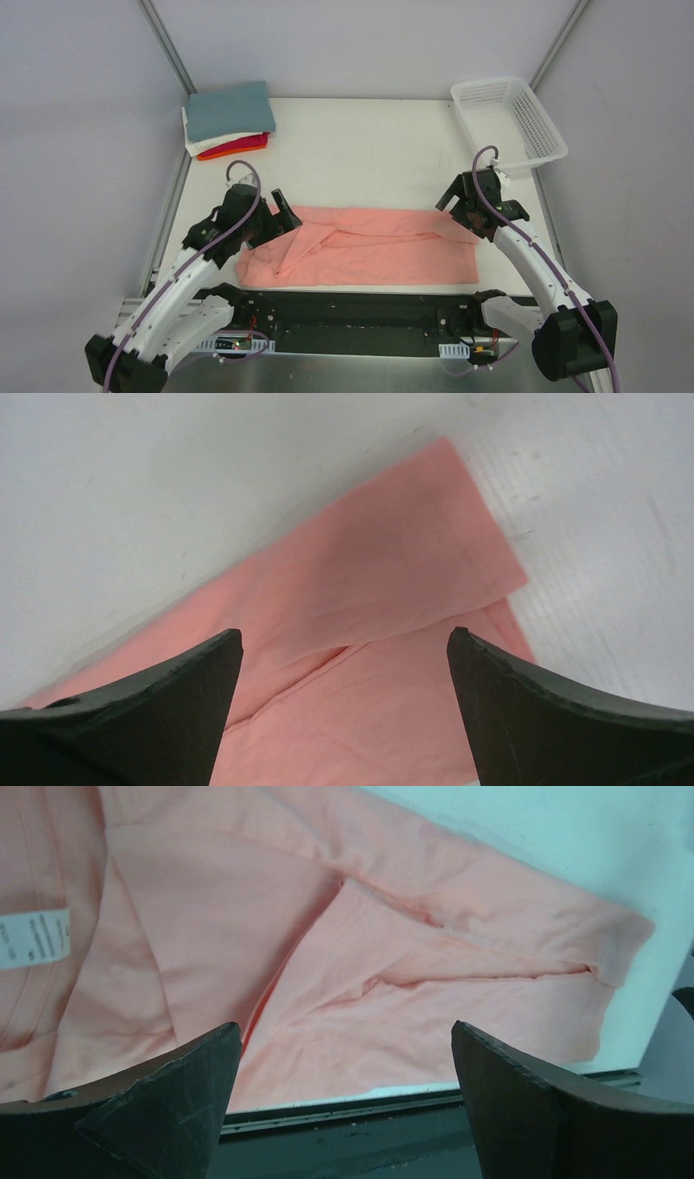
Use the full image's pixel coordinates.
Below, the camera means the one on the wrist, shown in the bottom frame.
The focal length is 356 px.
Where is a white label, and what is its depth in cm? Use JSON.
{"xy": [32, 938], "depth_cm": 17.3}
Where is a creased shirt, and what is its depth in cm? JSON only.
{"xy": [410, 999], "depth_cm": 32.8}
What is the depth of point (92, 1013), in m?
0.211
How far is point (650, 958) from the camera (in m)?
0.542
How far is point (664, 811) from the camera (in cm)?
44.1
